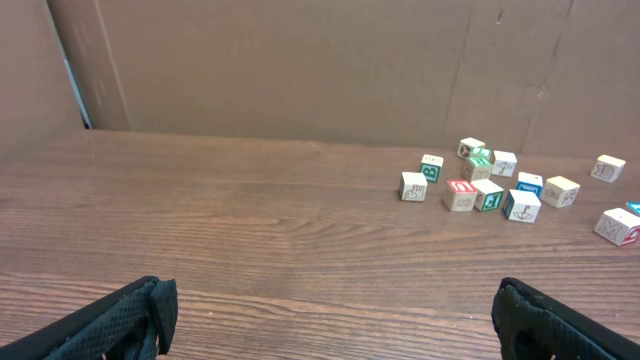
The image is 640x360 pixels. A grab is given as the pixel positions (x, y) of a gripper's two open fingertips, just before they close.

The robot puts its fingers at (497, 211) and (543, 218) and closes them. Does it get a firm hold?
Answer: Yes

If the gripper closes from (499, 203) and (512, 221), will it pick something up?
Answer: No

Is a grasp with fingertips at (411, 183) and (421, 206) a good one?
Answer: Yes

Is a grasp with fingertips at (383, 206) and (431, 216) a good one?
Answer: No

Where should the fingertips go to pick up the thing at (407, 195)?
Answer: [[389, 188], [433, 197]]

